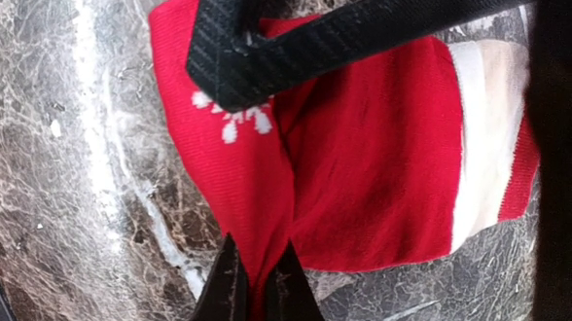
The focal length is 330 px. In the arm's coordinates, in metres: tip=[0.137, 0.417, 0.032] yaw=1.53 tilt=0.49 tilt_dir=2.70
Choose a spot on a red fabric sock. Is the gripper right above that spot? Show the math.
Red fabric sock: at (343, 167)
Where the gripper would land: (241, 211)
Offset right in the image ≈ 0.027 m
Offset up in the image ≈ 0.015 m
Image right, in the arm's axes = (cos(yaw), sin(yaw)) = (cos(1.53), sin(1.53)) = (0.041, 0.999)
Image up, in the arm's axes = (-sin(yaw), cos(yaw)) = (-0.999, 0.041)
Move = offset right × image right + offset up × image up = 0.027 × (0.041, 0.999) + 0.015 × (-0.999, 0.041) = (-0.014, 0.028) m
New position = tip + move = (0.137, 0.417) + (-0.014, 0.028) = (0.123, 0.445) m
Length of the move = √((-0.014)² + 0.028²) = 0.031 m
Lined up (within 0.02 m)? 0.031 ≥ 0.02, so no
